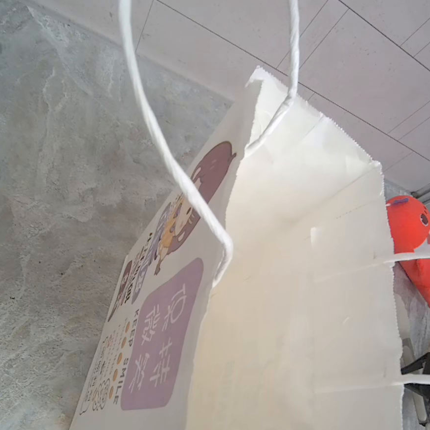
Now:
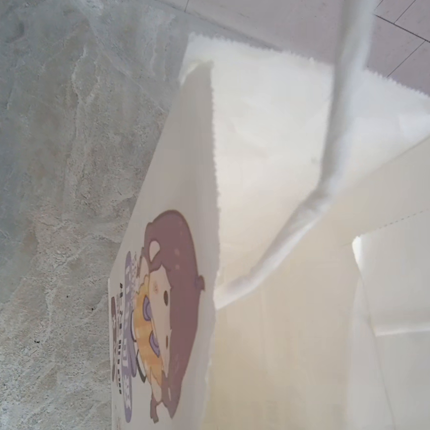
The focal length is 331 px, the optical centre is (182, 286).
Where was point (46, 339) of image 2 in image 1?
[20, 296]
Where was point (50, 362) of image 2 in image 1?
[24, 315]
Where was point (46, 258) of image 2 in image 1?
[20, 229]
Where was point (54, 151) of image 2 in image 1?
[27, 145]
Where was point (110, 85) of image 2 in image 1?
[74, 100]
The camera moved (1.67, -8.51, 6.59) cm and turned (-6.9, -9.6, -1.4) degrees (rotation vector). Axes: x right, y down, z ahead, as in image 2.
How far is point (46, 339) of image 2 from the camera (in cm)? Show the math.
Same point in image 1: (20, 296)
Lens distortion: small
With the camera's turn undone = (20, 296) rotated by (6.9, 9.6, 1.4) degrees = (84, 254)
Disparity in y = 254 - 339 = -85 px
Pixels from centre = 254 - 286 = -32 px
Depth = (focal length * move down - pixels from centre * move ahead) / disparity = (331 * (-8.51) - (-32) * 6.59) / (-85) = (-2816.81 - (-210.88)) / (-85) = -2605.93 / (-85) = 30.7 cm
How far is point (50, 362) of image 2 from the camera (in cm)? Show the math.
Same point in image 1: (24, 315)
Lens distortion: small, but non-square pixels can throw off triangulation
Depth ~ 31.1 cm
